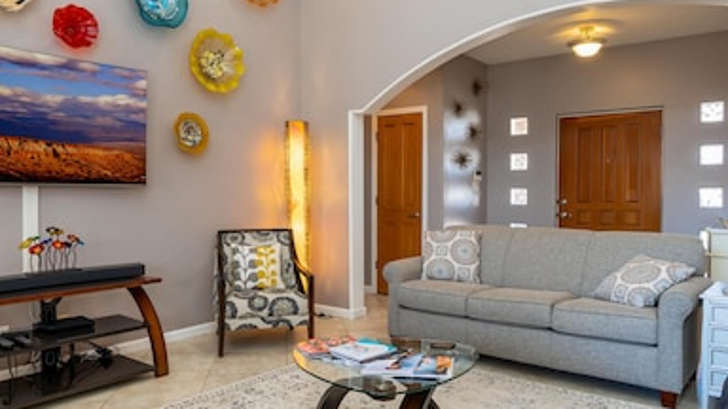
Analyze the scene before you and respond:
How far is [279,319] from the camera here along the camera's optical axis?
4092 mm

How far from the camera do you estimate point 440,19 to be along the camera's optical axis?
4644 mm

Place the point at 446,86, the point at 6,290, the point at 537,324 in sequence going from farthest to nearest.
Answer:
the point at 446,86
the point at 537,324
the point at 6,290

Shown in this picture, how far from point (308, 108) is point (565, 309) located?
3162mm

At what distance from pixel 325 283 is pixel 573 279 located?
2410mm

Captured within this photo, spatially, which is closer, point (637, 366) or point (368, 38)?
point (637, 366)

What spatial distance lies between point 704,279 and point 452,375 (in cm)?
209

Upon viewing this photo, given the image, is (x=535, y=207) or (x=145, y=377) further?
(x=535, y=207)

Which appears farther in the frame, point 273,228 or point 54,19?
point 273,228

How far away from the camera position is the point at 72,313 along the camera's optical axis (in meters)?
3.79

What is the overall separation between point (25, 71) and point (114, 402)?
2061 mm

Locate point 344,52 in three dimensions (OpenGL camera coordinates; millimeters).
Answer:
(-187, 1416, -5247)

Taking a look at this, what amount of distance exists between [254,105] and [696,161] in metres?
4.58

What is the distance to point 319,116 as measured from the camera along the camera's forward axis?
5.43m

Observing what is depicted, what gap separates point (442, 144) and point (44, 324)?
423 cm

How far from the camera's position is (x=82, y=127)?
374 cm

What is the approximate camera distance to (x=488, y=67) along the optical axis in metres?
7.22

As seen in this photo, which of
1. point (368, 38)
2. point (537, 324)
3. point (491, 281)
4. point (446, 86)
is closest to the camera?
point (537, 324)

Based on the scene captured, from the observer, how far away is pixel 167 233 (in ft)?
14.4

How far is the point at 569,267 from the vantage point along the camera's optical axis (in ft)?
13.0

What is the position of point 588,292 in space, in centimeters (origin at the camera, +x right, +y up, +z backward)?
(153, -60, -384)

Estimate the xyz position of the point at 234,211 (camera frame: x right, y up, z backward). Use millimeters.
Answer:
(-1131, -58, -4894)

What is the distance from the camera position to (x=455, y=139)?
6.47 m
